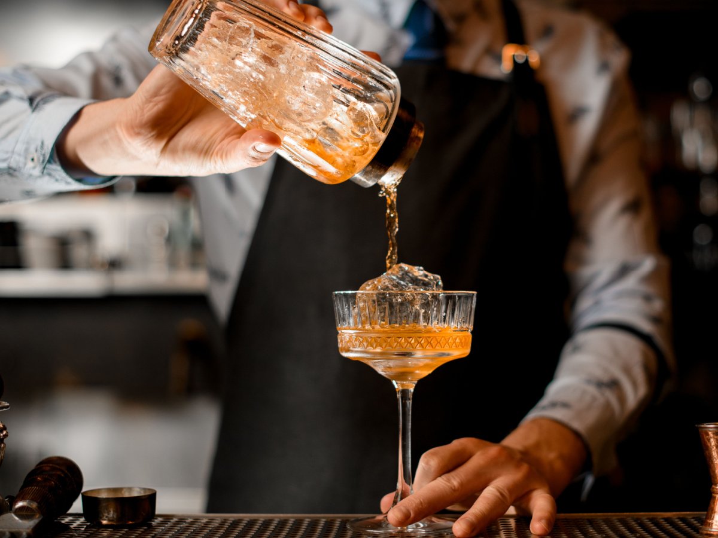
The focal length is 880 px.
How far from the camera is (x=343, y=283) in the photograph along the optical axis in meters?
1.53

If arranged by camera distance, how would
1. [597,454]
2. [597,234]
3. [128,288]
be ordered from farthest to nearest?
[128,288] → [597,234] → [597,454]

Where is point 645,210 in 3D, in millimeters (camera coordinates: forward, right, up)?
(1588, 520, 106)

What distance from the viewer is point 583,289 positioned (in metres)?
1.58

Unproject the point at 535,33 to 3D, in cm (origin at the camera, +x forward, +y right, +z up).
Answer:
(172, 35, 46)

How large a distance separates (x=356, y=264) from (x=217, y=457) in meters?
0.43

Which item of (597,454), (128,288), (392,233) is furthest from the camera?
(128,288)

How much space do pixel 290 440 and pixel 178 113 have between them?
67 centimetres

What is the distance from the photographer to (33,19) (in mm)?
3282

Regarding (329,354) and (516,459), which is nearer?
(516,459)

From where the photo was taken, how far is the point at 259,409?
1547mm

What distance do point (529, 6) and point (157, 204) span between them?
1732mm

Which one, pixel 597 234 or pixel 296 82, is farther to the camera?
pixel 597 234

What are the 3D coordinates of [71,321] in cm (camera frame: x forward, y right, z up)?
(331, -107, -19)

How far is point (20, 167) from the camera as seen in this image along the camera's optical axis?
1.25 meters

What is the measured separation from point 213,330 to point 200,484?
58 cm

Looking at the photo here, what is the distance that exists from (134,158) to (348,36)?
0.62m

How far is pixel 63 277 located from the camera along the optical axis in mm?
2999

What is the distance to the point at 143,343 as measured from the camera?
130 inches

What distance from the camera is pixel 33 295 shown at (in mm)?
3231

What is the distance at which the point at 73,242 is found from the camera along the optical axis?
3.05 m

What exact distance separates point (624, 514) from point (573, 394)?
1.27 ft
